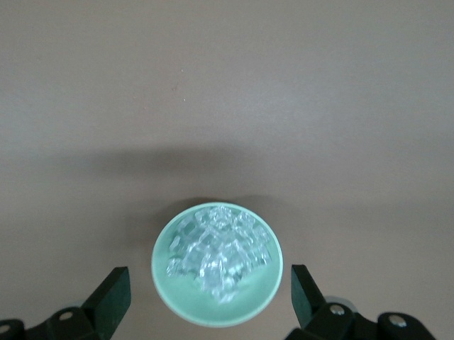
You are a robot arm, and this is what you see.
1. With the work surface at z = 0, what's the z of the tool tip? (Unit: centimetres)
16.3
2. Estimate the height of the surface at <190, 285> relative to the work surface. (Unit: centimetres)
2.8
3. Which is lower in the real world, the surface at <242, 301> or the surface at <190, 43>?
surface at <190, 43>
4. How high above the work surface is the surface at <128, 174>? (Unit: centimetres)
0.0
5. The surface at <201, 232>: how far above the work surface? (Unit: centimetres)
3.1
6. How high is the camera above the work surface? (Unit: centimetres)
31.8
